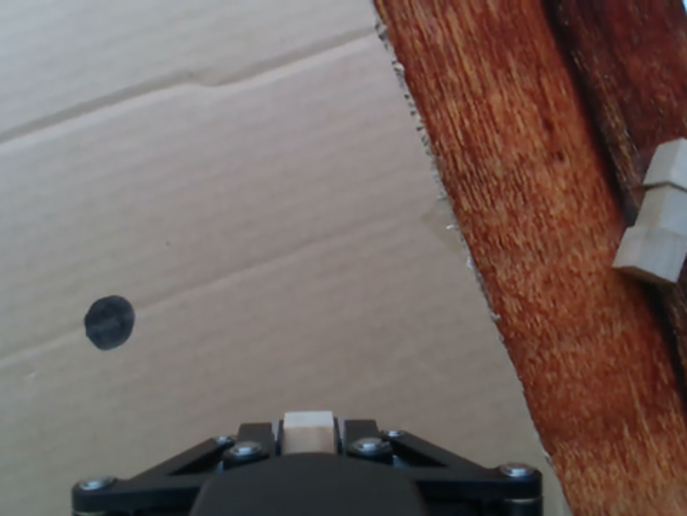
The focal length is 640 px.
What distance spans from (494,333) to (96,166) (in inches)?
7.39

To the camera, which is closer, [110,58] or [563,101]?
[110,58]

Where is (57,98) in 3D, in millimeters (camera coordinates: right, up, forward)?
(-123, 69, 275)

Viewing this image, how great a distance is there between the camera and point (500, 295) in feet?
0.963

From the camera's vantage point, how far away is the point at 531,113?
11.65 inches

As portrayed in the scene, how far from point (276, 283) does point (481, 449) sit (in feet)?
0.375

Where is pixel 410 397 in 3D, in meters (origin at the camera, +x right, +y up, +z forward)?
(0.029, -0.060, 0.282)

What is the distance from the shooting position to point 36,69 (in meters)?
0.275

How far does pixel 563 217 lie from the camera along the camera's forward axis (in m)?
0.296

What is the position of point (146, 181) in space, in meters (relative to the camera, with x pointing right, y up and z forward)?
(-0.085, 0.033, 0.276)

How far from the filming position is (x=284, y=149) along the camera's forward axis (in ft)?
0.922

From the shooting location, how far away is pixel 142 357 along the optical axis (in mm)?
274

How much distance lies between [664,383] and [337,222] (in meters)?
0.164

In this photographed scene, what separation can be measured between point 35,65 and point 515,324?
9.42 inches

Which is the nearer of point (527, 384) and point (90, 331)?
point (90, 331)

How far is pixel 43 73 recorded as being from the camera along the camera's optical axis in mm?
275

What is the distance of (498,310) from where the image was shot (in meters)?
0.293

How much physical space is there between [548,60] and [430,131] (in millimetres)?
63

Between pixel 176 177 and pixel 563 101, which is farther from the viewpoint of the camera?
pixel 563 101

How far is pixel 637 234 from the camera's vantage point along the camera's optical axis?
287mm

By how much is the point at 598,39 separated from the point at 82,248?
0.816 feet
